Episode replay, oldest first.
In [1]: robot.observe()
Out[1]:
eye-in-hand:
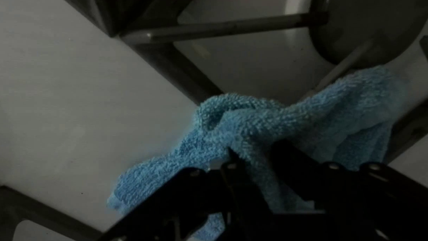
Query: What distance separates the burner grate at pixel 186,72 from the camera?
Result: It's 176 mm away.
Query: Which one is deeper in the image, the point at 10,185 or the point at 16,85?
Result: It's the point at 10,185.
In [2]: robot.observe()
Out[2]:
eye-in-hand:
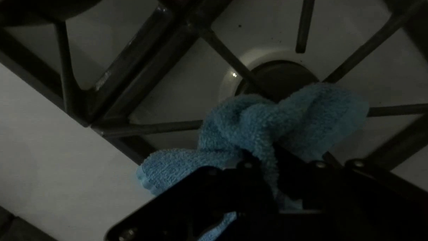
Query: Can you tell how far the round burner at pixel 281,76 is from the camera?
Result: Estimated at 221 mm.
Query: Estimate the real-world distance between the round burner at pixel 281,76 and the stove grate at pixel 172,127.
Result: My estimate is 102 mm.
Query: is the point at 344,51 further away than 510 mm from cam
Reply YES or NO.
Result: NO
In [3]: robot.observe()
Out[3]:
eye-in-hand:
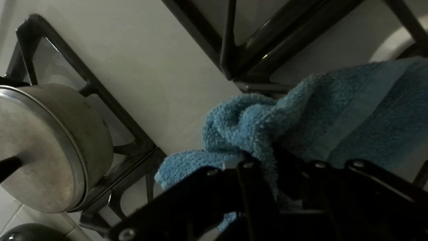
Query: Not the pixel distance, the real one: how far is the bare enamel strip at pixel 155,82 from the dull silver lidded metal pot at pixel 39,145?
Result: Looks like 138 mm.
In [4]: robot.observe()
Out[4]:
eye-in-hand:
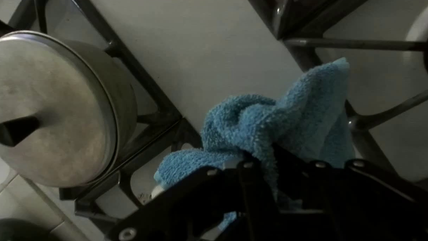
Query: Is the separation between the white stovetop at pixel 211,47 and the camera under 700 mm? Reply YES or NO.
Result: YES
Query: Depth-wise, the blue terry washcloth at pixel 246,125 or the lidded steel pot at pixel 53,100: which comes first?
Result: The blue terry washcloth, by the look of it.
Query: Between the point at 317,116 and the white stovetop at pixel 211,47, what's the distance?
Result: About 169 mm, straight-line.
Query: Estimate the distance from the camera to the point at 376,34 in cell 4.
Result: 251 mm.
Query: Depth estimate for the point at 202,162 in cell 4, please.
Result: Close to 151 mm.
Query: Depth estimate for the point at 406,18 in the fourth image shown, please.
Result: Close to 242 mm.
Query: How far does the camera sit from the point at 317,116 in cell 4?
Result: 152 mm, roughly.
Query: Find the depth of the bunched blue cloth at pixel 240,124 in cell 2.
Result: Around 156 mm.
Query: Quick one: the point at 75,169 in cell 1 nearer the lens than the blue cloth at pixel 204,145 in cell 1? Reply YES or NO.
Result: NO
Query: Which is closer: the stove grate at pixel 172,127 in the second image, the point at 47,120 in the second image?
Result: The stove grate at pixel 172,127 in the second image is the nearer one.
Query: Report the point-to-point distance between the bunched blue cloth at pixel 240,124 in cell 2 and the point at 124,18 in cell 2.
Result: Just about 137 mm.
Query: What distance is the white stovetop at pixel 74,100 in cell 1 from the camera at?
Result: 178 mm, roughly.
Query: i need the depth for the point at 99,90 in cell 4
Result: About 234 mm from the camera.
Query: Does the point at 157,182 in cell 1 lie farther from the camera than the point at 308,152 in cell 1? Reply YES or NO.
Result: YES
